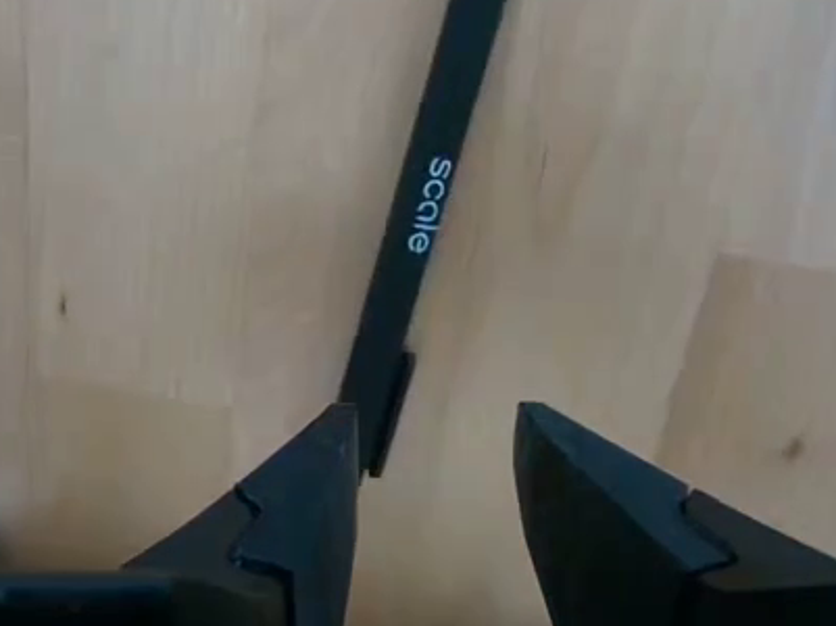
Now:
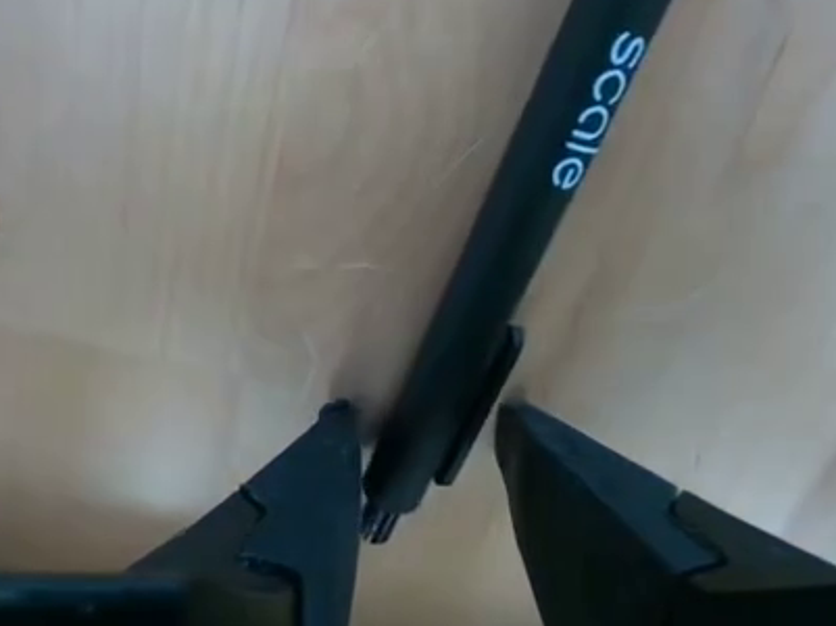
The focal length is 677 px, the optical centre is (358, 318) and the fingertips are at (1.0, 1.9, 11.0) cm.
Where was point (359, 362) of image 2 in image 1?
[313, 389]
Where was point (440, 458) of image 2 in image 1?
[369, 453]
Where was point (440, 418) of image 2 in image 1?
[368, 422]
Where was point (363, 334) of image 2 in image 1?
[314, 368]
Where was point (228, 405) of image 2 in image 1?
[225, 433]
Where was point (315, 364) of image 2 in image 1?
[284, 392]
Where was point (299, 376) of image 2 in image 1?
[274, 403]
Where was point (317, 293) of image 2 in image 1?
[282, 338]
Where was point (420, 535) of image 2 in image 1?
[373, 532]
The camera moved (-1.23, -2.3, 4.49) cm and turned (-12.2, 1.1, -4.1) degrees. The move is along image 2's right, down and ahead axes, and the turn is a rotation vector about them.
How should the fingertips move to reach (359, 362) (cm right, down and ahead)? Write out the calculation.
Match in image 1: (313, 389)
Lens distortion: small
With the camera's turn undone = (313, 389) rotated by (12.2, -1.1, 4.1) degrees = (300, 241)
Shift in y = 241 - 362 = -121 px
Pixels from centre = 241 - 318 = -77 px
Depth = (focal length · move down - pixels from centre · move ahead) / shift = (677 · (-2.3) - (-77) · 4.49) / (-121) = (-1557.1 - (-345.73)) / (-121) = -1211.37 / (-121) = 10.0 cm
Right of the camera = (x - centre x) · depth / focal length = (359 - 358) · 10.0 / 677 = 0.0 cm
Down from the camera = (y - centre y) · depth / focal length = (362 - 318) · 10.0 / 677 = 0.6 cm
Offset = (right, down, depth) - fingertips = (0.0, 0.6, 10.0) - (1.0, 1.9, 11.0) = (-1.0, -1.3, -1.0) cm
Is that point where the fingertips would close? maybe
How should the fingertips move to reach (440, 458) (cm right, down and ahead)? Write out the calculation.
Match in image 1: (369, 453)
Lens distortion: small
With the camera's turn undone = (369, 453) rotated by (12.2, -1.1, 4.1) degrees = (351, 307)
Shift in y = 307 - 458 = -151 px
Pixels from centre = 307 - 318 = -11 px
Depth = (focal length · move down - pixels from centre · move ahead) / shift = (677 · (-2.3) - (-11) · 4.49) / (-151) = (-1557.1 - (-49.39)) / (-151) = -1507.71 / (-151) = 10.0 cm
Right of the camera = (x - centre x) · depth / focal length = (440 - 358) · 10.0 / 677 = 1.2 cm
Down from the camera = (y - centre y) · depth / focal length = (458 - 318) · 10.0 / 677 = 2.1 cm
Offset = (right, down, depth) - fingertips = (1.2, 2.1, 10.0) - (1.0, 1.9, 11.0) = (0.2, 0.2, -1.0) cm
Is that point where the fingertips would close? yes
